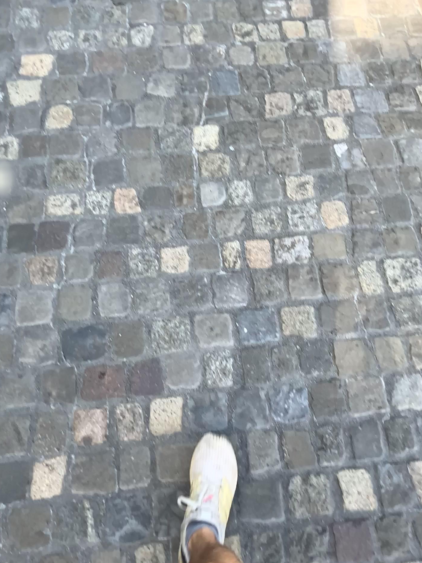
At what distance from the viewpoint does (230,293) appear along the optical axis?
1321 mm

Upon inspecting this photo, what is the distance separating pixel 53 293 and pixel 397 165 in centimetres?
110

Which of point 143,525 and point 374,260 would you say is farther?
point 374,260

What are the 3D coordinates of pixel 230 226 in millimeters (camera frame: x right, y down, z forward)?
(58, -161, 1399)

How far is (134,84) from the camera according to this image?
1.56 meters

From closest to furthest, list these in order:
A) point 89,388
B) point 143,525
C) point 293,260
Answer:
point 143,525, point 89,388, point 293,260

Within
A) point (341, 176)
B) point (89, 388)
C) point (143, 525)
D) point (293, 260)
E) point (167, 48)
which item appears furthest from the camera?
point (167, 48)

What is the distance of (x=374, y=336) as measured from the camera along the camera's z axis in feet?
4.24

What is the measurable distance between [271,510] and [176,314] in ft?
1.75

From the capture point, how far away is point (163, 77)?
5.15ft

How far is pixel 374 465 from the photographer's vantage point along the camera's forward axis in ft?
3.85

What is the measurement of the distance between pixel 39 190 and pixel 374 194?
1003 millimetres

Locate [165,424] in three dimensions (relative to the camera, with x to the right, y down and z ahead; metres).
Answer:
(-0.11, 0.35, 1.19)

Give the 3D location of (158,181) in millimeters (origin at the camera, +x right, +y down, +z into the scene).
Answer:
(-157, -301, 1438)

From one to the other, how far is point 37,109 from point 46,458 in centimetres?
104

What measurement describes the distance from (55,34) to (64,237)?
2.47 ft

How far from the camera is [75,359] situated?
1237mm

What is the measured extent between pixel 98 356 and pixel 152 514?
401 millimetres

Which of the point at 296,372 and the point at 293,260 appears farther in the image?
the point at 293,260

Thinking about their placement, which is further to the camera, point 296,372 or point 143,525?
point 296,372

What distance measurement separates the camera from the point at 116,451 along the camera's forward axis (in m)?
1.16

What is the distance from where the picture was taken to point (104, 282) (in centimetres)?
131

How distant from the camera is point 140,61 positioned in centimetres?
159
